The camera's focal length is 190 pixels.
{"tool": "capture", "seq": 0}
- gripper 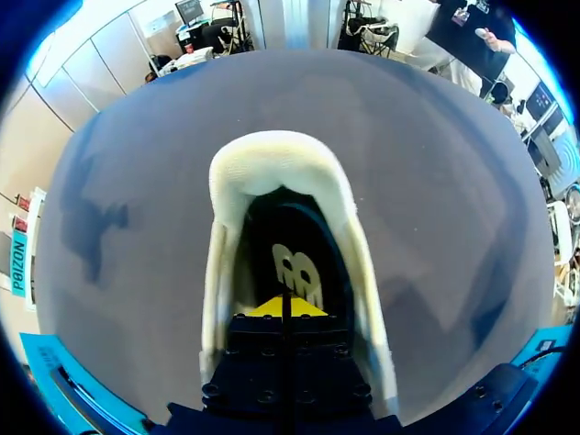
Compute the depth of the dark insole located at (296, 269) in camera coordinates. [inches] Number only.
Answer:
4.0
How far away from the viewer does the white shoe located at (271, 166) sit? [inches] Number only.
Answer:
2.2
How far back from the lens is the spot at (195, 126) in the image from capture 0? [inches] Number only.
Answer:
8.6
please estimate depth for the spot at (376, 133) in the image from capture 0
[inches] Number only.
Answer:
7.9
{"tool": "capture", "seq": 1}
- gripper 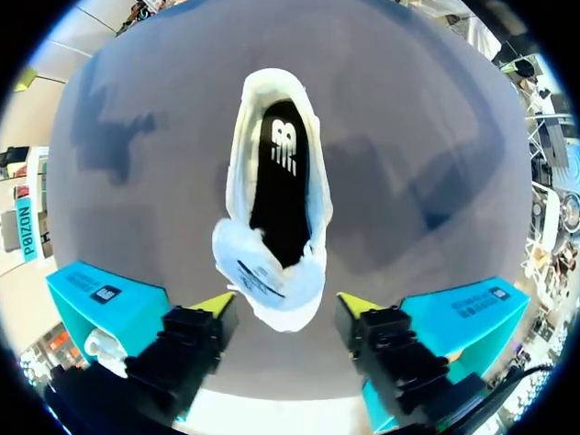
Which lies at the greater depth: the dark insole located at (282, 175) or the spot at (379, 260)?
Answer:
spot at (379, 260)
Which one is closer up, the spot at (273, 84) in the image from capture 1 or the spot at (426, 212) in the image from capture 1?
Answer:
spot at (273, 84) in the image from capture 1
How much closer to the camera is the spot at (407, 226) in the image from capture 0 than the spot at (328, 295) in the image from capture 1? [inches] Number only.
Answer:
4.0
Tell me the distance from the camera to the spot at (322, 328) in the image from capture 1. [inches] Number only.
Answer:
10.8
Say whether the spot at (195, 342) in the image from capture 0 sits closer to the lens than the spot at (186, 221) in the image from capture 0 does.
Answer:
Yes
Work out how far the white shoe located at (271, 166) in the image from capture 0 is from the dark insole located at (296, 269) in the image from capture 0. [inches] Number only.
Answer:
2.5
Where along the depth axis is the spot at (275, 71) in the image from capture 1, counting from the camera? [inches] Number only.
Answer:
4.3
